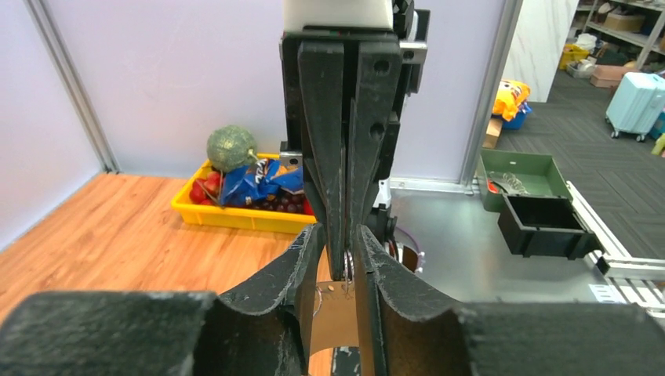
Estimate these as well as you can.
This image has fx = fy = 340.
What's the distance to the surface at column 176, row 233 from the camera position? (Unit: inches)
29.3 in

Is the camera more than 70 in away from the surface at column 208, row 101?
Nope

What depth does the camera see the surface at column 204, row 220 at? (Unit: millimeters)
751 mm

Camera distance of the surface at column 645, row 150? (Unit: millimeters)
2834 mm

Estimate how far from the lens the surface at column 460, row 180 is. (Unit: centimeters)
90.0 cm

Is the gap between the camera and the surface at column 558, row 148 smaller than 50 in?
Nope

